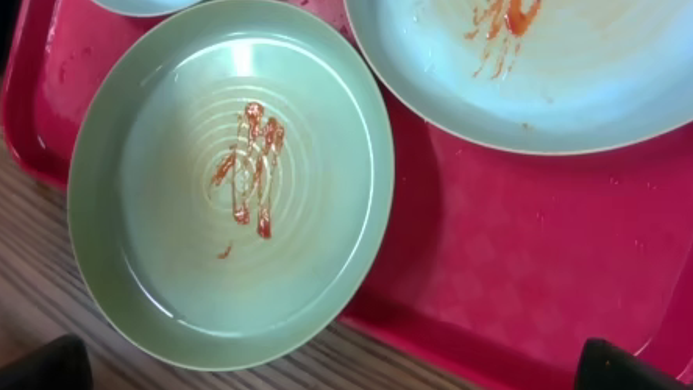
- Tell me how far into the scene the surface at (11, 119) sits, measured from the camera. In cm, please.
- 32.2cm
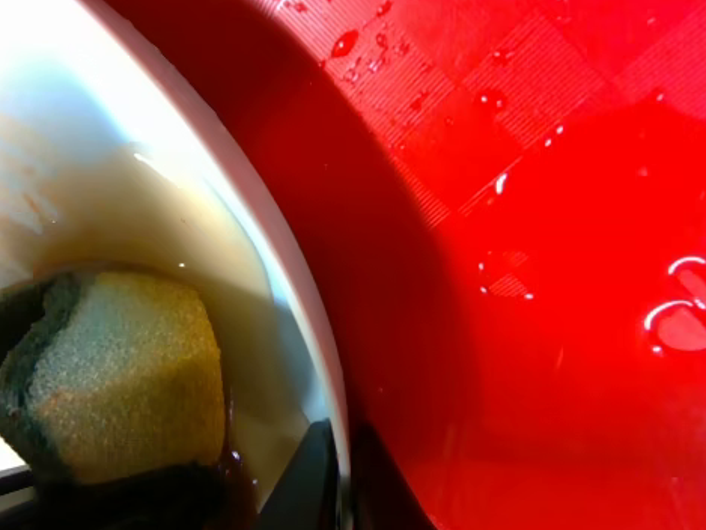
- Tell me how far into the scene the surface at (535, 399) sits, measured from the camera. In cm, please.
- 8.2cm
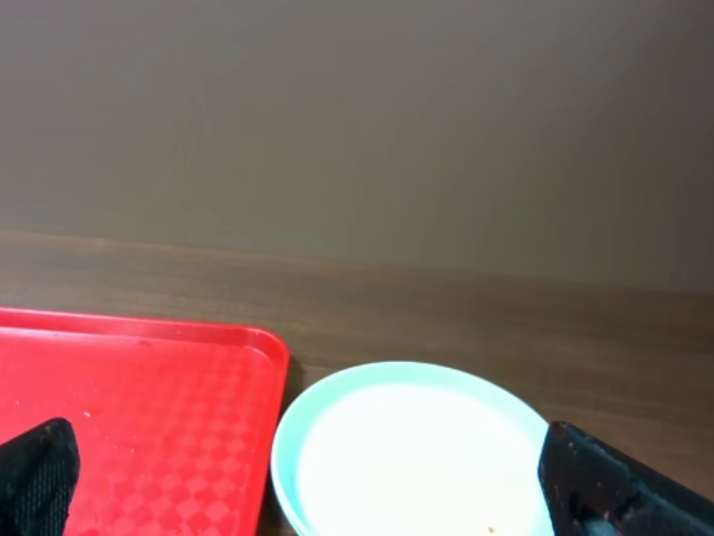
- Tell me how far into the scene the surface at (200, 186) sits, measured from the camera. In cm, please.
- 61.1cm
